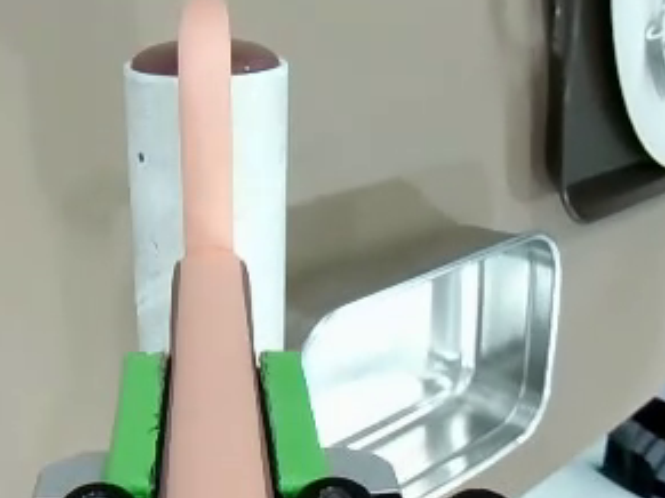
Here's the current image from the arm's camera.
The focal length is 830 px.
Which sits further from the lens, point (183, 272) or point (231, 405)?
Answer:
Looks like point (183, 272).
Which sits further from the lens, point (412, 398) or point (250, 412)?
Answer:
Looks like point (412, 398).
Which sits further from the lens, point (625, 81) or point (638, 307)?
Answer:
Looks like point (638, 307).
